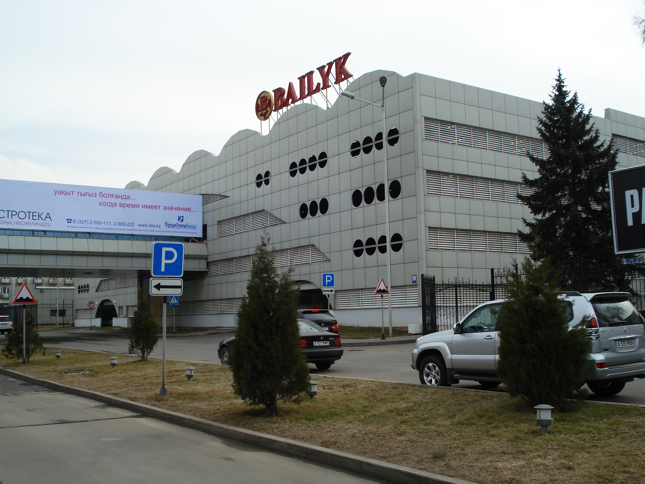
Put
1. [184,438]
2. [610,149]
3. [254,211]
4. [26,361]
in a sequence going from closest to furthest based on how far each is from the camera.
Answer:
[184,438]
[26,361]
[610,149]
[254,211]

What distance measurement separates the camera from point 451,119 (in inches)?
1328

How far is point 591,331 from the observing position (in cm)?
865

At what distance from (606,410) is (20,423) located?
8.83 meters

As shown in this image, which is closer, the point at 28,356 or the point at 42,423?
the point at 42,423

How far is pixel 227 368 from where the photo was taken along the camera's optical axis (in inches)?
607

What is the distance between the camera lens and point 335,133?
3791cm

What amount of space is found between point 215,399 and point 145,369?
6416mm

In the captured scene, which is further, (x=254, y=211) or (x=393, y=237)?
(x=254, y=211)

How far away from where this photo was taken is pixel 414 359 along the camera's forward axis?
1148 centimetres

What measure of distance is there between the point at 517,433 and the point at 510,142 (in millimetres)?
32185

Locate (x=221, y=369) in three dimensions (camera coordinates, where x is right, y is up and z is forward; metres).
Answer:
(-2.71, -3.43, 15.32)

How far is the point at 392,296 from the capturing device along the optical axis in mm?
33531

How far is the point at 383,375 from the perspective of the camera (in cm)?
1403

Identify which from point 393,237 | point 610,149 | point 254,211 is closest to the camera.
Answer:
point 610,149

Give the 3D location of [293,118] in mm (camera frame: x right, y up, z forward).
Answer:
(-2117, 9028, 41656)

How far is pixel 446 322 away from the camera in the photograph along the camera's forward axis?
31.1 meters

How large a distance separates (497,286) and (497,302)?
75.1ft

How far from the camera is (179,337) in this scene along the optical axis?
39812mm

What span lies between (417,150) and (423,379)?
22.7 metres

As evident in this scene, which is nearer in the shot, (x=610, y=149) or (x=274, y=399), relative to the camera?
(x=274, y=399)

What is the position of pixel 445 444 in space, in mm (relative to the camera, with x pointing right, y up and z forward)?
(1429, -2345, 6594)

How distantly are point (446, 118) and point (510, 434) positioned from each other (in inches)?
1135
